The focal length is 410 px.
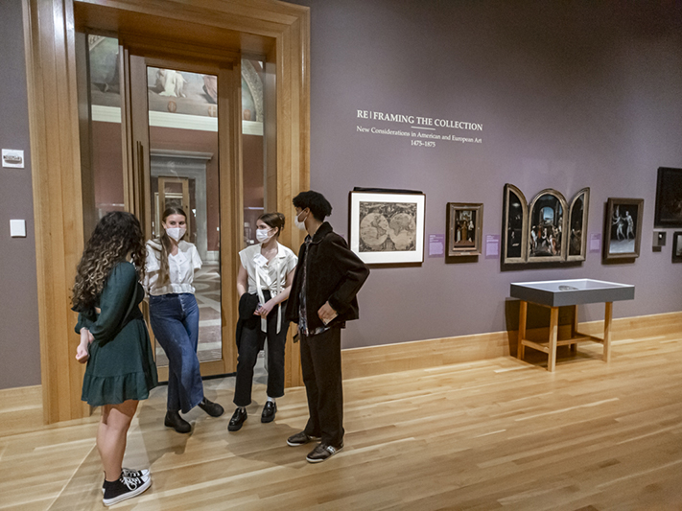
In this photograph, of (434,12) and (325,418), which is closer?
(325,418)

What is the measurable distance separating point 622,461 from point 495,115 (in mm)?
4012

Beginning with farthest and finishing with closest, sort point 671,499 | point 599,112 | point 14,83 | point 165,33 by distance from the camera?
1. point 599,112
2. point 165,33
3. point 14,83
4. point 671,499

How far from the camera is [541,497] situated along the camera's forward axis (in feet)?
8.57

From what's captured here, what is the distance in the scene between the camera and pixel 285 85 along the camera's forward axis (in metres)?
4.19

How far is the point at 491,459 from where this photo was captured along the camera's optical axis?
305 centimetres

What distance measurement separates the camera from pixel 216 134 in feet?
15.4

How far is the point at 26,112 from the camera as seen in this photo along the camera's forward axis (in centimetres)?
350

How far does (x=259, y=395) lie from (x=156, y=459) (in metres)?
1.33

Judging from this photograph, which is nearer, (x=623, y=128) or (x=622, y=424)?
(x=622, y=424)

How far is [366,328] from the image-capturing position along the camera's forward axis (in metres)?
4.76

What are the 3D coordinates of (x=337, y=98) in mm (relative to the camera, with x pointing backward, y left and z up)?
(-4436, 38, 1704)

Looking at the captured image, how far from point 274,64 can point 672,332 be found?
7.47 m

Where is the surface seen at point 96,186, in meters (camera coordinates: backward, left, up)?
(-4.03, 2.36, 0.67)

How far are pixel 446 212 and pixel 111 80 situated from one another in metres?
3.88

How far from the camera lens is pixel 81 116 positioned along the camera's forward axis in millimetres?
3668

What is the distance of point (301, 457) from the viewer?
309 centimetres

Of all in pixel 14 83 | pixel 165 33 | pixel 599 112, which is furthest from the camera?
pixel 599 112

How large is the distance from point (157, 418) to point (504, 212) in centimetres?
462

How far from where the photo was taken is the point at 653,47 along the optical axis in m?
6.12

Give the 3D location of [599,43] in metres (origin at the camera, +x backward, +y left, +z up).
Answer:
(-5.71, -3.67, 3.01)

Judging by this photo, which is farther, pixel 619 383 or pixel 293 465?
pixel 619 383

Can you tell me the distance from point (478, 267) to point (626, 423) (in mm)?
2308
